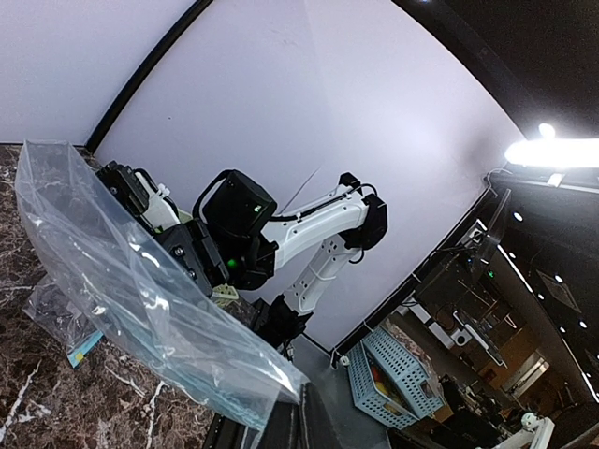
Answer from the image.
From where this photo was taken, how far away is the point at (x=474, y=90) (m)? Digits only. 0.775
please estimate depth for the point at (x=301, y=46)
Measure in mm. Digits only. 803
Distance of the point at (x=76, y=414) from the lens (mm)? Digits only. 274
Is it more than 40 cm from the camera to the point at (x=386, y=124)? yes
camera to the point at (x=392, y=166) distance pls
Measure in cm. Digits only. 84.1
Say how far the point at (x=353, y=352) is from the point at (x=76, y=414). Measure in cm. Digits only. 85.6
